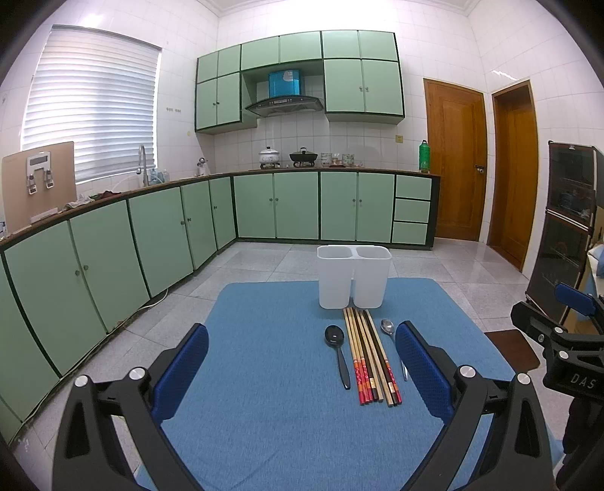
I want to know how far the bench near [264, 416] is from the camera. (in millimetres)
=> 255 mm.
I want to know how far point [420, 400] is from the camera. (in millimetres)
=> 255 mm.
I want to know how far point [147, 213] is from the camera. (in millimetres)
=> 1229 mm.
